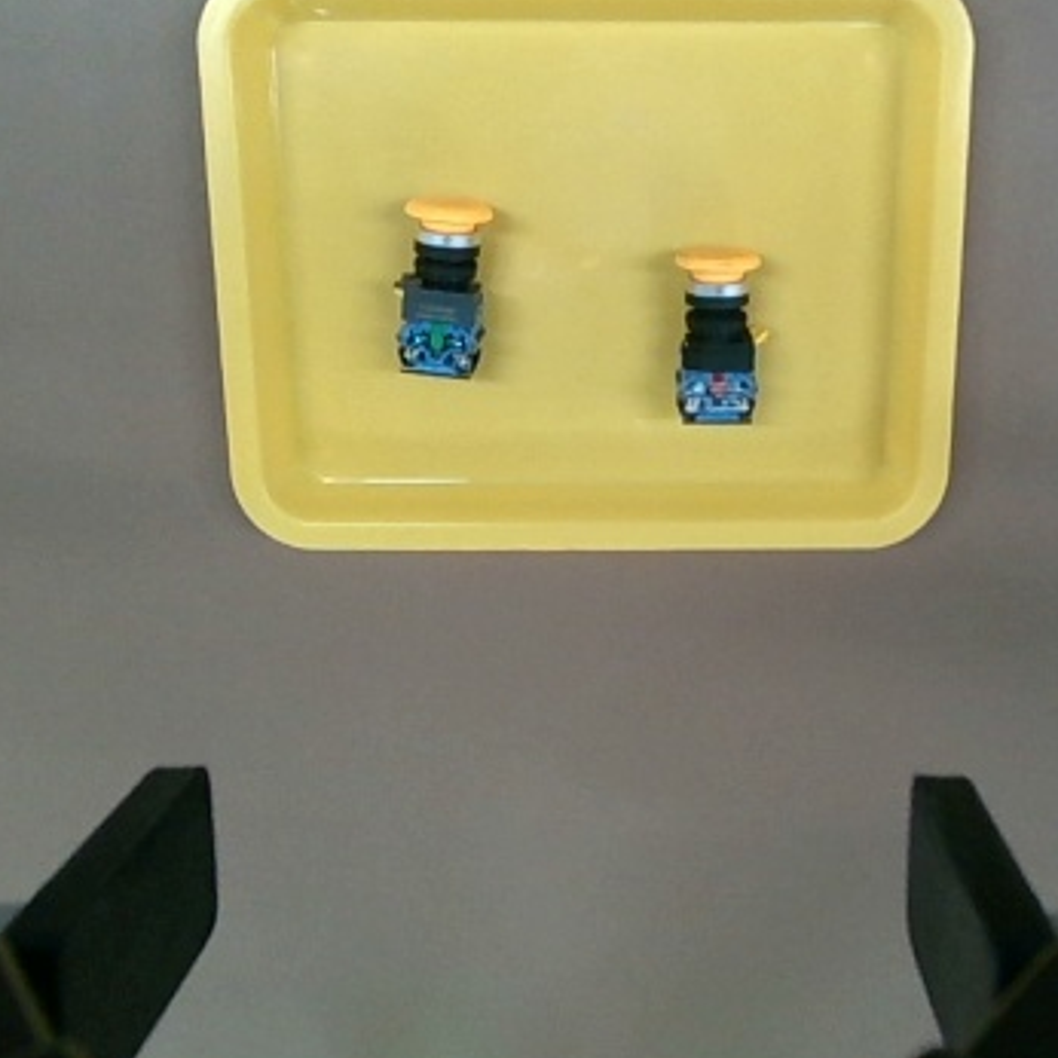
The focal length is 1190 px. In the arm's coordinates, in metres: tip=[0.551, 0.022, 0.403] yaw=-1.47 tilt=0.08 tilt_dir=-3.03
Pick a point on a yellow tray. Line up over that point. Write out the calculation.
Yellow tray: pixel (640, 111)
Spot straight below the gripper: (620, 337)
Offset right in the image ≈ 0.012 m
Offset up in the image ≈ 0.104 m
Image right, in the arm's axes = (cos(yaw), sin(yaw)) = (cos(-1.47), sin(-1.47)) = (0.101, -0.995)
Image up, in the arm's axes = (-sin(yaw), cos(yaw)) = (0.995, 0.101)
Move = offset right * image right + offset up * image up = 0.012 * (0.101, -0.995) + 0.104 * (0.995, 0.101) = (0.105, -0.001) m
Goal = tip + move = (0.551, 0.022) + (0.105, -0.001) = (0.656, 0.021) m
Length of the move = sqrt(0.105^2 + (-0.001)^2) = 0.105 m
Already lined up (within 0.02 m)? 0.105 >= 0.02, so no
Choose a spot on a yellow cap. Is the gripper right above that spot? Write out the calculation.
Yellow cap: pixel (444, 215)
Spot straight below the gripper: (620, 337)
Offset right in the image ≈ -0.075 m
Offset up in the image ≈ 0.060 m
Image right, in the arm's axes = (cos(yaw), sin(yaw)) = (cos(-1.47), sin(-1.47)) = (0.101, -0.995)
Image up, in the arm's axes = (-sin(yaw), cos(yaw)) = (0.995, 0.101)
Move = offset right * image right + offset up * image up = -0.075 * (0.101, -0.995) + 0.060 * (0.995, 0.101) = (0.052, 0.081) m
Goal = tip + move = (0.551, 0.022) + (0.052, 0.081) = (0.603, 0.103) m
Length of the move = sqrt(0.052^2 + 0.081^2) = 0.096 m
Lined up (within 0.02 m)? 0.096 >= 0.02, so no
